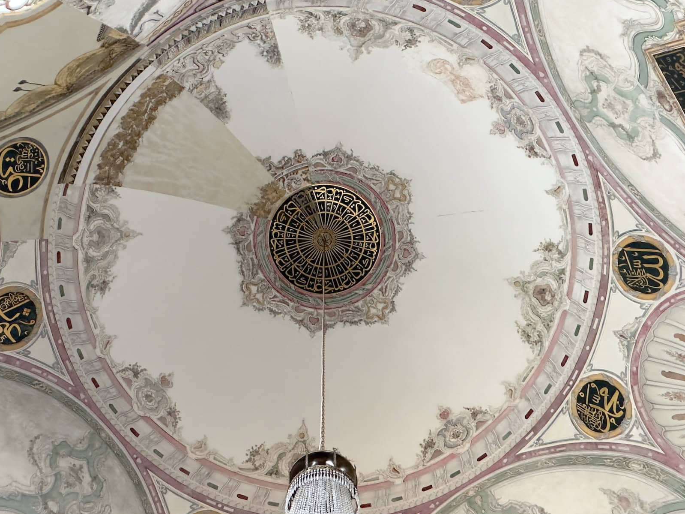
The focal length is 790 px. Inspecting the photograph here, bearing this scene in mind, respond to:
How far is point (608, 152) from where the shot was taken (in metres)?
9.52

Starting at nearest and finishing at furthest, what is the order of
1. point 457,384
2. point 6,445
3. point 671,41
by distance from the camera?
point 671,41 < point 6,445 < point 457,384

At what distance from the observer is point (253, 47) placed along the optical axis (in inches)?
396

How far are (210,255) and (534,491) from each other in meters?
5.56

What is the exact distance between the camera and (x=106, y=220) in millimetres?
10522

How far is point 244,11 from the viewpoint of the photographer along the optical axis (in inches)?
368

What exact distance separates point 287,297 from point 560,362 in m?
4.05

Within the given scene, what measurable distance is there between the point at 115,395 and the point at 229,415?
1740 mm

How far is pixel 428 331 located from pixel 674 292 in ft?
11.7

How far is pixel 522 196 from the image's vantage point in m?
10.9

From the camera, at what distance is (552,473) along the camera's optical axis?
10.5 metres

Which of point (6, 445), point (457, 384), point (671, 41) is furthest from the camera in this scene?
point (457, 384)

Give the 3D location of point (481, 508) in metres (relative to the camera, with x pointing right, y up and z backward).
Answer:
(1.87, -3.38, -10.75)

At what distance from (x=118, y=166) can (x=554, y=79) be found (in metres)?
5.55

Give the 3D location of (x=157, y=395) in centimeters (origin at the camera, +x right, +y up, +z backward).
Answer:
(-262, -196, -1116)

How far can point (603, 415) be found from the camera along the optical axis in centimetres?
1027

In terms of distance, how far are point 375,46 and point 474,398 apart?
202 inches

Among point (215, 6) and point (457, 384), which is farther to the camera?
point (457, 384)

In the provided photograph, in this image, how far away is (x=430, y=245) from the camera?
11753mm

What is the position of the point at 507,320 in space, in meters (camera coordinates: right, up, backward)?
(2.36, -0.90, -11.40)

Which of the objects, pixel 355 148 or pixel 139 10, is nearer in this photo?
pixel 139 10

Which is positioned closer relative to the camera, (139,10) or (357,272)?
(139,10)

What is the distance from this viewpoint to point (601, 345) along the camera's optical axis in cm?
1037
